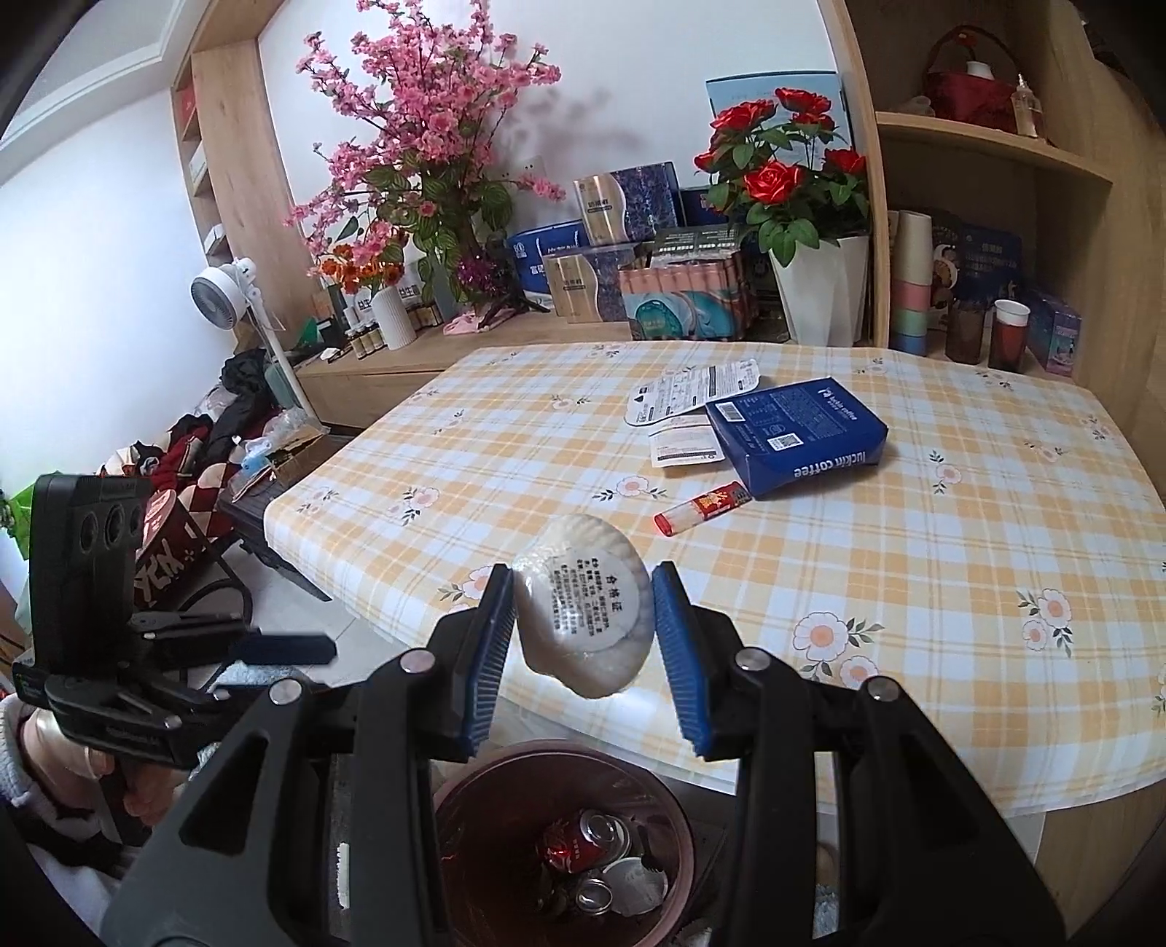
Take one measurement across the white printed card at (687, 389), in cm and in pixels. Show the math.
Real size ≈ 17.0 cm
Edges: (626, 411), (758, 364)
Size in pixels = sqrt((758 - 626)^2 + (411 - 364)^2) = 140 px
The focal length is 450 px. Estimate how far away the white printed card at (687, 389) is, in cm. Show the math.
Distance = focal length * real size / size in pixels = 450 * 17.0 / 140 = 54.6 cm
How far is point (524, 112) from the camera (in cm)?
90.2
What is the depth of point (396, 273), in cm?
118.8
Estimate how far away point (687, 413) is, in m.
0.497
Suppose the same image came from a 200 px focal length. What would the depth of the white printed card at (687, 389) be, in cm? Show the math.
Distance = focal length * real size / size in pixels = 200 * 17.0 / 140 = 24.3 cm
